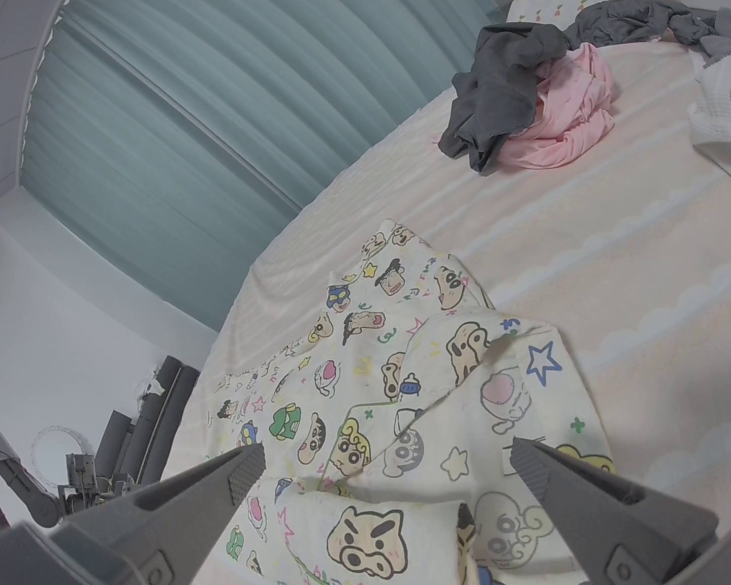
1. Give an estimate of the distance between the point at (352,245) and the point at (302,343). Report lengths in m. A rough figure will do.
0.22 m.
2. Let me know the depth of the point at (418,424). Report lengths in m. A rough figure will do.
0.18 m.
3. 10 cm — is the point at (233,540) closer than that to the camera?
No.
